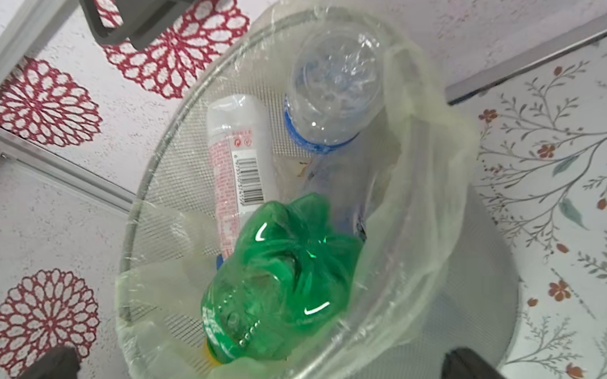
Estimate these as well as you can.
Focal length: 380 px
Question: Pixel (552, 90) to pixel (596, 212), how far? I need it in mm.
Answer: 138 millimeters

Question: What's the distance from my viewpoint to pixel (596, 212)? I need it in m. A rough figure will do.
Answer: 0.38 meters

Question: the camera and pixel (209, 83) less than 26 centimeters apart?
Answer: No

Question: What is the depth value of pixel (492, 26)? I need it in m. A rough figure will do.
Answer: 0.49 meters

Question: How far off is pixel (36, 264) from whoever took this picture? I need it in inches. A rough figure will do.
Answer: 25 inches

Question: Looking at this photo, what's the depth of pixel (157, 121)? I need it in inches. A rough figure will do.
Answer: 24 inches

